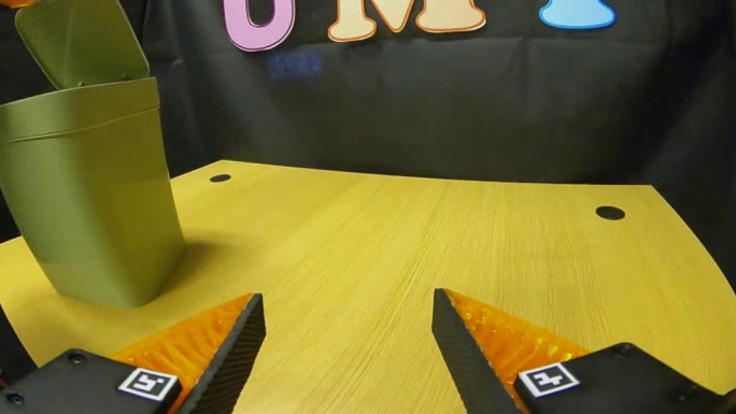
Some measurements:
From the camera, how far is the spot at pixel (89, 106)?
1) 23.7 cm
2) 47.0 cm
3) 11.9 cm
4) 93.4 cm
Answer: 1
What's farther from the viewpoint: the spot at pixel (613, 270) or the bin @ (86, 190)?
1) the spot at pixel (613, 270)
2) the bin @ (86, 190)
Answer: 1
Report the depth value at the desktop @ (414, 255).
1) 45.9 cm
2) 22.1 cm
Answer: 1
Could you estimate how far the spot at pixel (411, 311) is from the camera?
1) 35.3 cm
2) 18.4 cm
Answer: 1
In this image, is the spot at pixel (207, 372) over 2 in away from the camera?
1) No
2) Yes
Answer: 2
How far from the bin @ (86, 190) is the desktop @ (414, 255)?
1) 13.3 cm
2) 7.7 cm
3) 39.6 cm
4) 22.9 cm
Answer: 3
